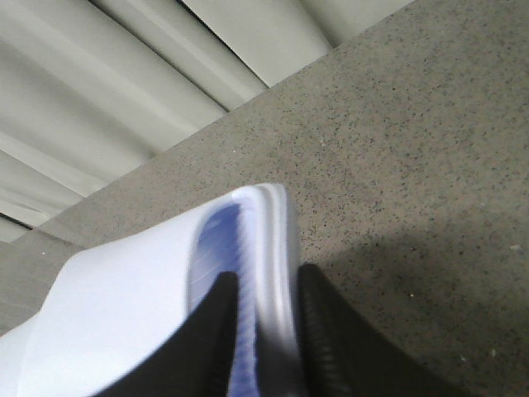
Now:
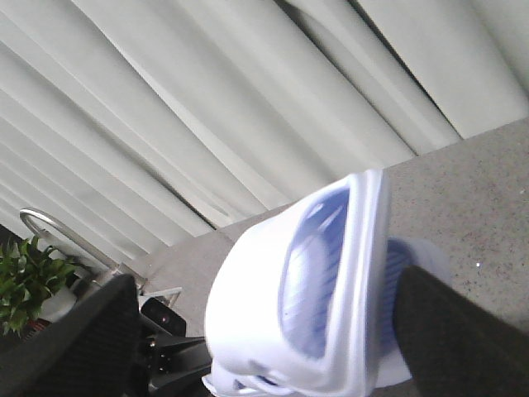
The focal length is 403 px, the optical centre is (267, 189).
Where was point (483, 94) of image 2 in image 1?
[275, 33]
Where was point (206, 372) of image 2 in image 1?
out of view
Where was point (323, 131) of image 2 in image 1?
[118, 95]
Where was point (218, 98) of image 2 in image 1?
out of view
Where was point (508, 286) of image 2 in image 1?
[312, 253]
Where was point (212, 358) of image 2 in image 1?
out of view
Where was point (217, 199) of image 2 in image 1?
[17, 196]
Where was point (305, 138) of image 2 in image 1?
[100, 106]
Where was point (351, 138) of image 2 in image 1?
[151, 100]
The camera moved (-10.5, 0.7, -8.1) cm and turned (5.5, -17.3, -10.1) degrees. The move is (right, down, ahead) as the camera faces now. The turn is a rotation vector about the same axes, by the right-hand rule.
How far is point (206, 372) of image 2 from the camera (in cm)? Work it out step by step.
Same point in image 1: out of view, so can't triangulate
Depth ~ 33.2 cm
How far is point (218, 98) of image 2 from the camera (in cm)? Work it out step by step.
Same point in image 1: out of view, so can't triangulate
Depth ~ 70.8 cm
